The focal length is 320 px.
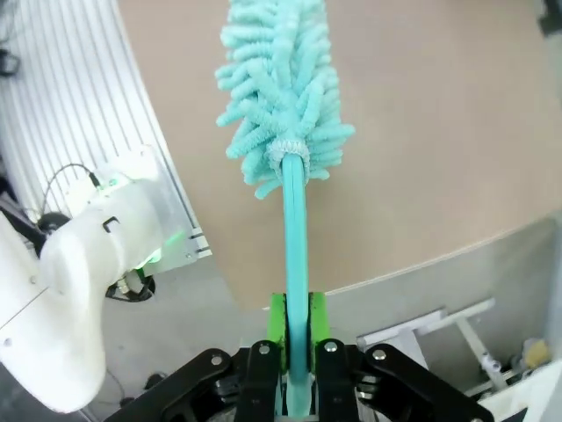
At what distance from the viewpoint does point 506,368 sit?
4.925 feet

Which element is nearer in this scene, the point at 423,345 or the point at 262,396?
the point at 262,396

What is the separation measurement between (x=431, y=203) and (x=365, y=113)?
0.155 metres

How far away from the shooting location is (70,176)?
56.2 cm

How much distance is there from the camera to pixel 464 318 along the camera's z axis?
4.407 ft

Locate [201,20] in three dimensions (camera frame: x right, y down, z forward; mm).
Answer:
(-100, -252, 344)

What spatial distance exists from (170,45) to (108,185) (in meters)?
0.301

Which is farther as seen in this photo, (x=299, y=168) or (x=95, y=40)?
(x=95, y=40)

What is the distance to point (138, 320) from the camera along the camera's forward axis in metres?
1.591

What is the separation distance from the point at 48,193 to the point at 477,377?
2277mm

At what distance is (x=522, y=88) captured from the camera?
0.338m

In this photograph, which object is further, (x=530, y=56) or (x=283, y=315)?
(x=530, y=56)

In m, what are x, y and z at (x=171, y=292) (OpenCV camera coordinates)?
(-0.549, 0.382, 1.519)

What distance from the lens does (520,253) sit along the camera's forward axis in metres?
1.267

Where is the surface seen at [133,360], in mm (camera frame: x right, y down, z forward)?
(-915, 903, 1706)

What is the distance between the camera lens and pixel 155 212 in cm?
54.3

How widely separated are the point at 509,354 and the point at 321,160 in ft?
7.077

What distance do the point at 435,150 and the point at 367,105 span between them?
0.368 feet

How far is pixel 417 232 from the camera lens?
0.422 m

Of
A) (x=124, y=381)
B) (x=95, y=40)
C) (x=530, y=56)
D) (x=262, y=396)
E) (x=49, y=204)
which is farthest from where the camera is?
(x=124, y=381)

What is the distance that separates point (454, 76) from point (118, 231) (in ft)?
1.712

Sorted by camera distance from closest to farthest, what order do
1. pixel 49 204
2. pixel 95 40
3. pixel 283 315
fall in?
1. pixel 283 315
2. pixel 95 40
3. pixel 49 204

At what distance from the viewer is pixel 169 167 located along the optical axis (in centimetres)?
54.2
